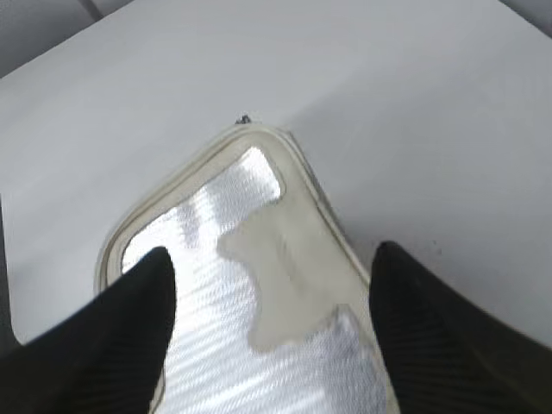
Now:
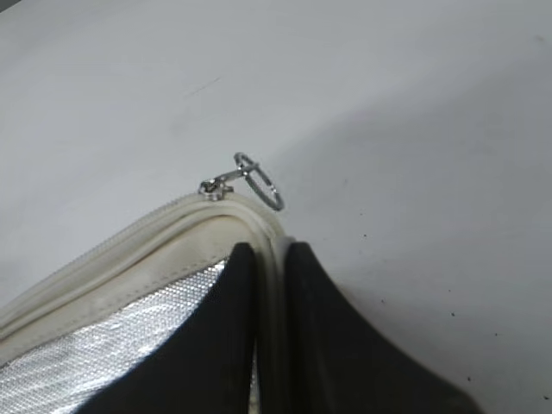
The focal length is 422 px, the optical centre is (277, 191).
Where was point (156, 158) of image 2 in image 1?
[168, 148]
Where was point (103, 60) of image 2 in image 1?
[115, 91]
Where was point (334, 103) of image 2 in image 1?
[284, 97]
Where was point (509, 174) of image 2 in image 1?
[390, 121]
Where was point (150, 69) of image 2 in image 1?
[153, 93]
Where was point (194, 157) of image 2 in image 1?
[196, 143]
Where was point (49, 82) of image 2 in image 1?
[74, 111]
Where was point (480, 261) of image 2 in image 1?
[379, 169]
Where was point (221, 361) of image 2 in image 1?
on the gripper
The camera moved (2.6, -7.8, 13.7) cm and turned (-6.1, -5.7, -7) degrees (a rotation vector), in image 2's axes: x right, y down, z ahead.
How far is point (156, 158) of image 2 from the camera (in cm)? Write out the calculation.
Same point in image 1: (168, 148)
Lens distortion: small
With the camera's turn undone = (168, 148) rotated by (6.1, 5.7, 7) degrees = (219, 93)
Disparity in y = 93 - 158 = -65 px
Pixels from centre = 93 - 191 = -98 px
Depth = (focal length * move down - pixels from centre * move ahead) / disparity = (422 * (-7.8) - (-98) * 13.7) / (-65) = (-3291.6 - (-1342.6)) / (-65) = -1949 / (-65) = 30.0 cm
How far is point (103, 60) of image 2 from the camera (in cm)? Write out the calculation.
Same point in image 1: (115, 91)
Lens distortion: small
With the camera's turn undone = (115, 91) rotated by (6.1, 5.7, 7) degrees = (173, 29)
Disparity in x = 173 - 103 = 70 px
Pixels from centre = 173 - 277 = -104 px
Depth = (focal length * move right - pixels from centre * move ahead) / disparity = (422 * 2.6 - (-104) * 13.7) / 70 = (1097.2 - (-1424.8)) / 70 = 2522 / 70 = 36.0 cm
